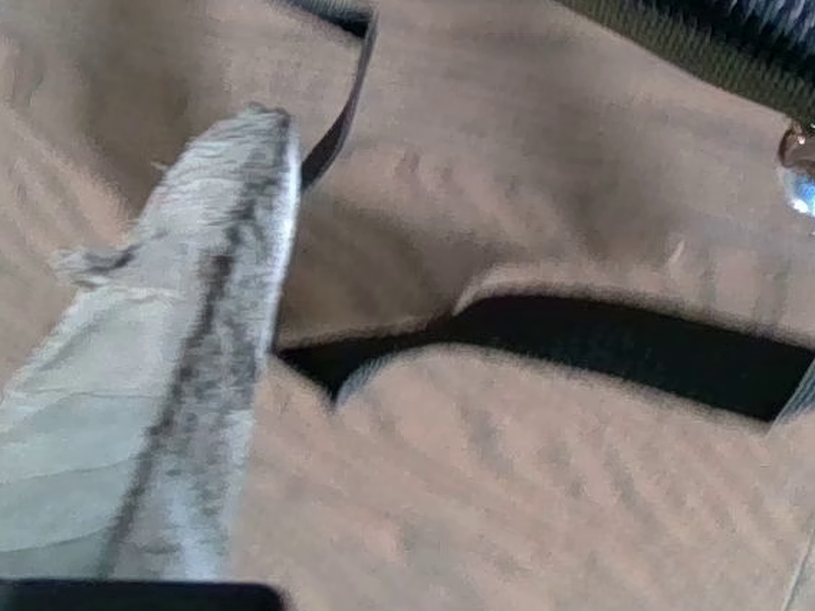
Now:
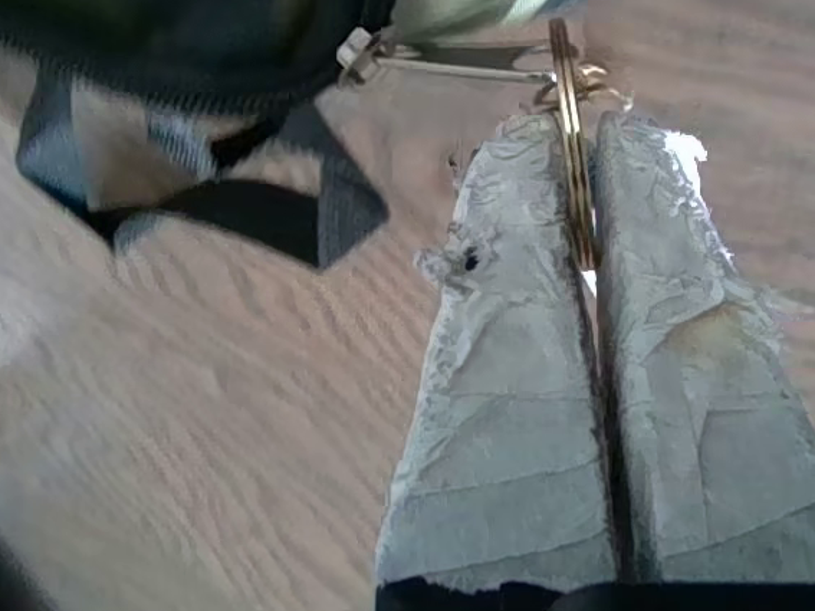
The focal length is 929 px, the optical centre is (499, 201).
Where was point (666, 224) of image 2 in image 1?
moved
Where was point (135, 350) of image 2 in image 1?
[258, 497]
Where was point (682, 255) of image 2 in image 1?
moved
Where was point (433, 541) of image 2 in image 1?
on the gripper
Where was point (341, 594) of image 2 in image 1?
out of view
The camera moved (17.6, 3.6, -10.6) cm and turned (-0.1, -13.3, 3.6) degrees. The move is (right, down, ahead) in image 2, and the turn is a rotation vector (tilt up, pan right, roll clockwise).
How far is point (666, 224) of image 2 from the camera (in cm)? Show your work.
In image 1: it moved, so can't triangulate
Depth by eye ≈ 9.9 cm
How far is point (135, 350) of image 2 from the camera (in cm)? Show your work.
In image 1: (258, 497)
Lens distortion: small
Corrected for the turn = (258, 497) rotated by (0.1, 13.3, -3.6) degrees = (497, 494)
Shift in x = 497 − 135 = 362 px
Pixels from centre = 497 − 499 = -2 px
Depth = (focal length × move right − pixels from centre × move ahead) / shift = (929 × 17.6 − (-2) × (-10.6)) / 362 = (16350.4 − 21.2) / 362 = 16329.2 / 362 = 45.1 cm
